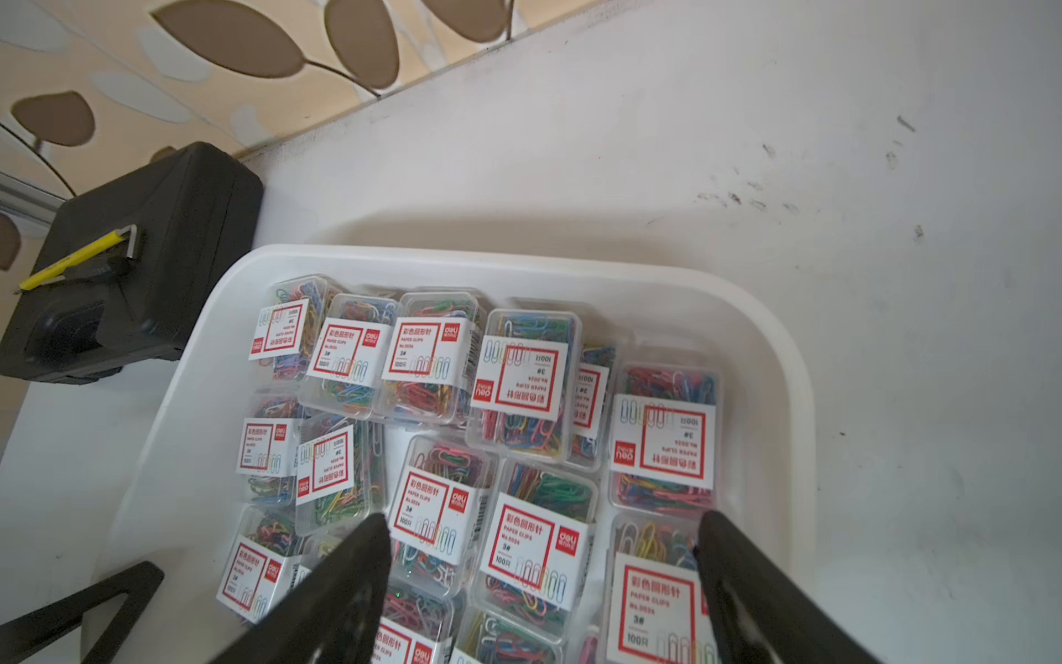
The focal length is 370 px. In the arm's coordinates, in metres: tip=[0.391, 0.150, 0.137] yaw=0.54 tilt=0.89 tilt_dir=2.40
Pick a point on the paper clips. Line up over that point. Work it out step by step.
Paper clips: pixel (520, 368)
Spot straight below the gripper: (607, 513)
Error right in the image ~ -0.040 m
Error up in the image ~ 0.067 m
Image right, in the arm's axes = (cos(yaw), sin(yaw)) = (cos(0.54), sin(0.54)) = (0.858, 0.514)
Image up, in the arm's axes = (-sin(yaw), cos(yaw)) = (-0.514, 0.858)
Move = error right * image right + error up * image up = -0.040 * (0.858, 0.514) + 0.067 * (-0.514, 0.858) = (-0.069, 0.037) m
New position = tip + move = (0.391, 0.150) + (-0.069, 0.037) = (0.322, 0.187) m
Distance to move = sqrt((-0.069)**2 + 0.037**2) = 0.078 m
Lined up to begin with (within 0.02 m)? 0.078 >= 0.02, so no
